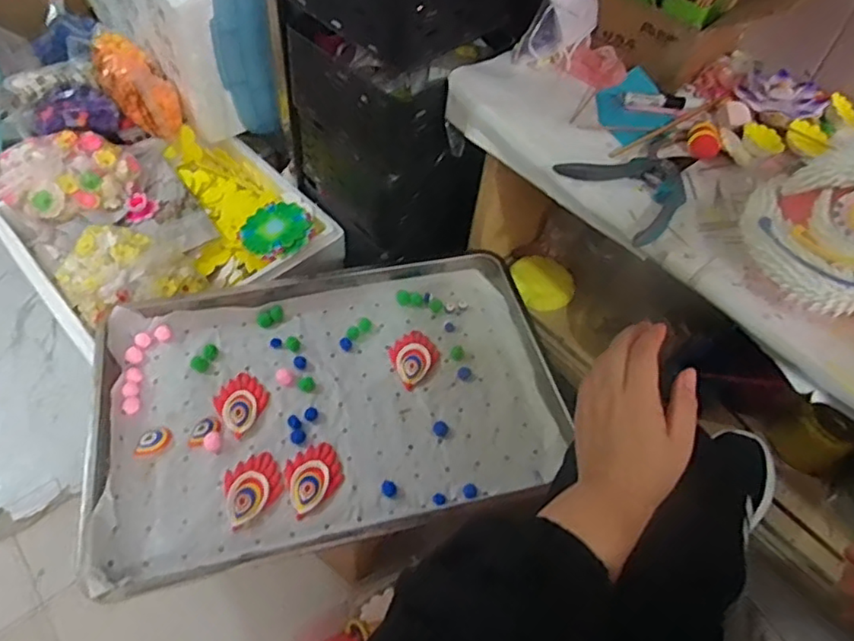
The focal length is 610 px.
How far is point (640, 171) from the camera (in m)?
0.728
